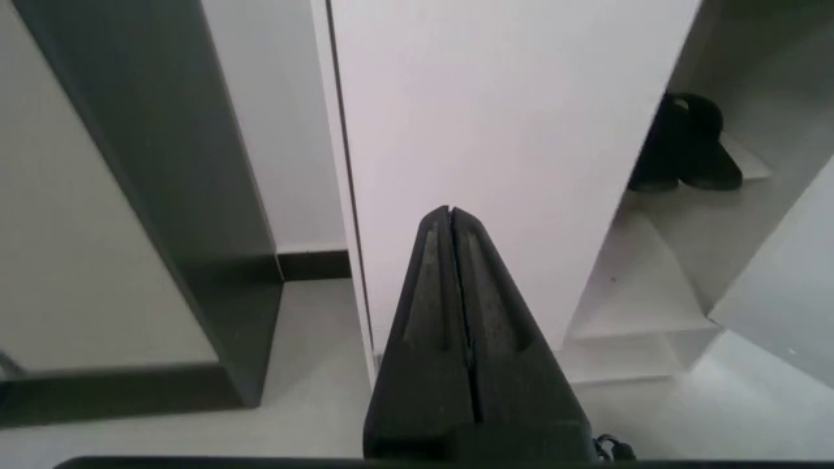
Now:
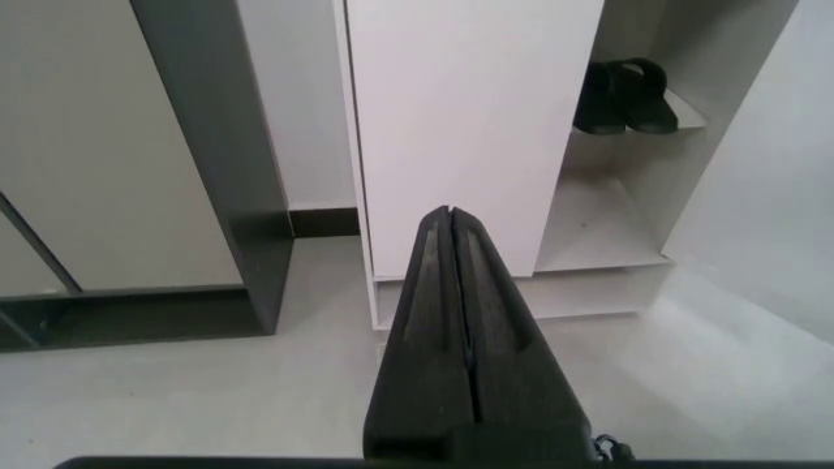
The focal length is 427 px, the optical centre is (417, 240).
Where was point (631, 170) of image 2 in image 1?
[666, 211]
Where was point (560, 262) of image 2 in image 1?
[591, 327]
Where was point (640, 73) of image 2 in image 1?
[685, 108]
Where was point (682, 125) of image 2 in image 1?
[745, 178]
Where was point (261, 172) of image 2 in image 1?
[242, 220]
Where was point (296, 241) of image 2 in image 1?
[286, 286]
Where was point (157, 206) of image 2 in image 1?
[108, 283]
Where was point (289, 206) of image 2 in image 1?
[277, 249]
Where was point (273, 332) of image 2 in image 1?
[256, 404]
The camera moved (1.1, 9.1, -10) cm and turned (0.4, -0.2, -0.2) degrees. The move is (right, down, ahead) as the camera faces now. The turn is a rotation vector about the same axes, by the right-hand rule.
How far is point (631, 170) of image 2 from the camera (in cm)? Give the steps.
In image 1: (666, 211)
Lens distortion: small
With the camera's turn undone = (666, 211) rotated by (-0.4, 0.2, 0.2) degrees = (668, 215)
Shift in y = 215 − 170 = 45 px
Pixels from centre = 215 − 240 = -25 px
Depth = (focal length × move down − pixels from centre × move ahead) ÷ shift = (427 × 9.1 − (-25) × (-10)) ÷ 45 = (3885.7 − 250) ÷ 45 = 3635.7 ÷ 45 = 80.8 cm
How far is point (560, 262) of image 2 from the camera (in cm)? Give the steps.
In image 1: (591, 327)
Lens distortion: small
With the camera's turn undone = (591, 327) rotated by (-0.4, 0.2, 0.2) degrees = (593, 331)
Shift in y = 331 − 262 = 69 px
Pixels from centre = 331 − 240 = 91 px
Depth = (focal length × move down − pixels from centre × move ahead) ÷ shift = (427 × 9.1 − 91 × (-10)) ÷ 69 = (3885.7 − (-910)) ÷ 69 = 4795.7 ÷ 69 = 69.5 cm
